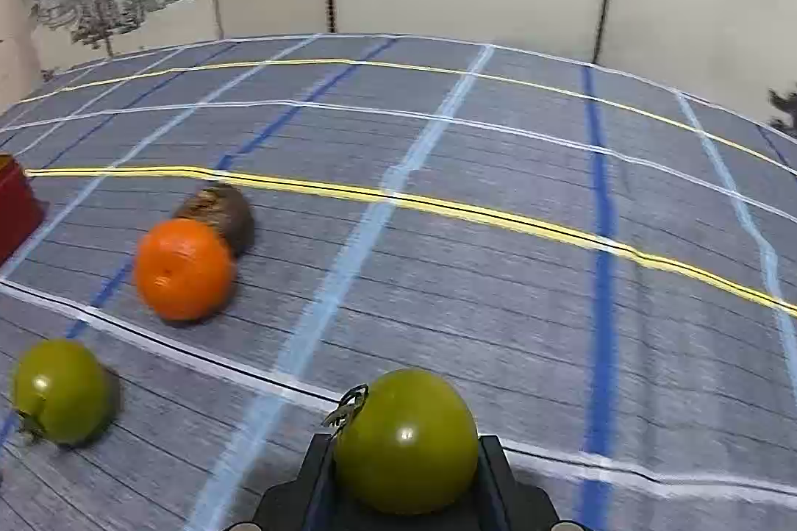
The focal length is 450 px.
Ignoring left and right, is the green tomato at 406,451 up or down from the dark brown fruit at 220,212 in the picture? Down
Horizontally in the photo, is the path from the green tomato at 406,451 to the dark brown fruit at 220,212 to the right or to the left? Left
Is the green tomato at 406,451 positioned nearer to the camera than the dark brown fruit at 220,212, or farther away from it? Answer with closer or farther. Closer
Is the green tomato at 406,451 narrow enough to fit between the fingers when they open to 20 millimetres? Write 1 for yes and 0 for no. 0
